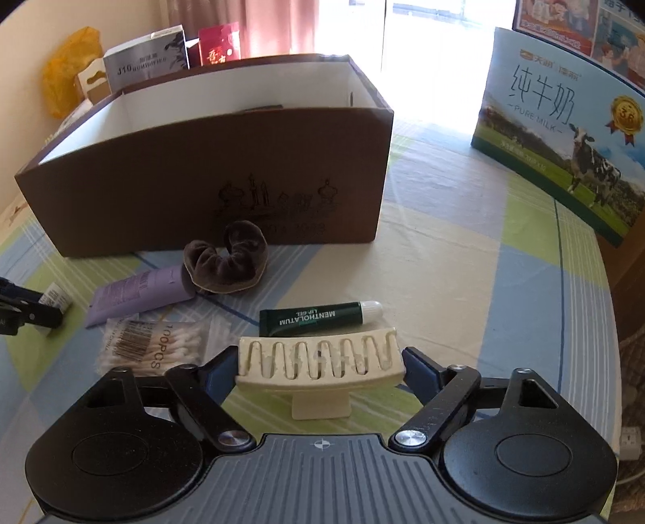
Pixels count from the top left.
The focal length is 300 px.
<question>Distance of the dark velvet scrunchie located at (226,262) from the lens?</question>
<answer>19.5 cm</answer>
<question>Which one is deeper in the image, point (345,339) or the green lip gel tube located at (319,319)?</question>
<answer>the green lip gel tube located at (319,319)</answer>
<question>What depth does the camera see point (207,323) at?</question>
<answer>19.7 cm</answer>
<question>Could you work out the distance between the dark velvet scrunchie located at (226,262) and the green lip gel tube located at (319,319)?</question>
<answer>7.2 cm</answer>
